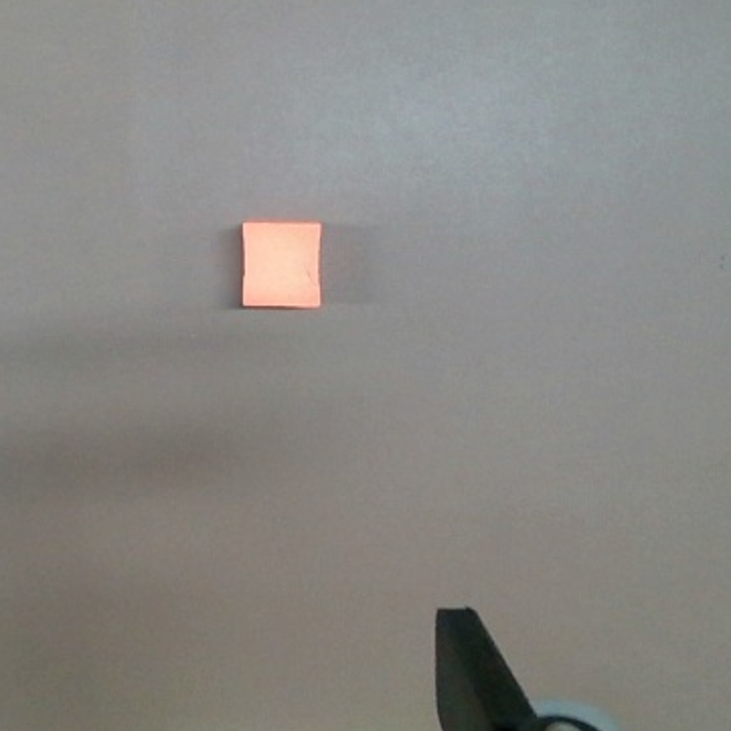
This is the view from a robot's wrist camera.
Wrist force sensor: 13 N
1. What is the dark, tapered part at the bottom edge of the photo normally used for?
Gripping and holding objects.
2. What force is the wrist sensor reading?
The wrist force sensor reads 13 N.
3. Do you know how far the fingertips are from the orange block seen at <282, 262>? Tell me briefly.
My estimate: 18 inches.
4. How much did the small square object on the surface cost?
I can't tell its price from the photo.
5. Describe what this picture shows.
A small light-orange block sits on a plain grey surface, with a dark gripper finger visible at the bottom edge.
